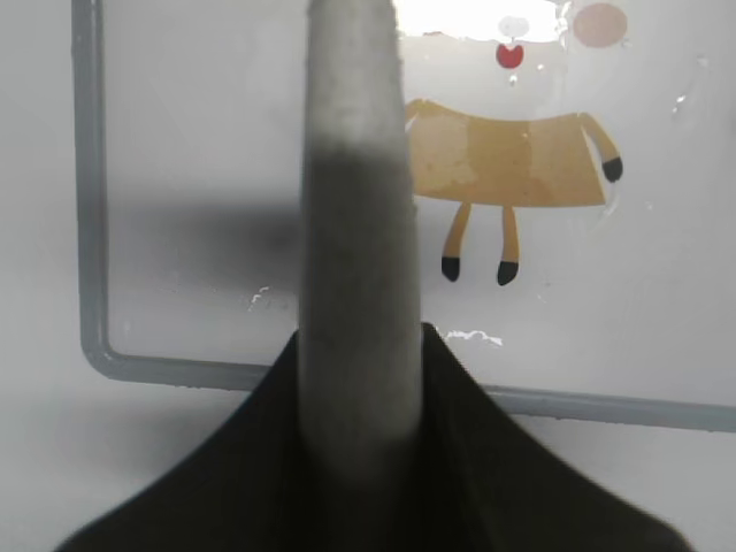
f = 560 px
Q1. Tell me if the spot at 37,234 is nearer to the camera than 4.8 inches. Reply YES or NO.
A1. NO

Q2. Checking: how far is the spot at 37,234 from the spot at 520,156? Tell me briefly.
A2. Around 5.5 inches, point to point.

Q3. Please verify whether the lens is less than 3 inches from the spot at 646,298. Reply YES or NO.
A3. NO

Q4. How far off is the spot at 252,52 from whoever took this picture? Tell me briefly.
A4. Around 5.8 inches.

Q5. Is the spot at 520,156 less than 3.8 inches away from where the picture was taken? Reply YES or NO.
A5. NO

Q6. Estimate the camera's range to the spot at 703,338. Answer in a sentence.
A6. I'd say 6.3 inches.

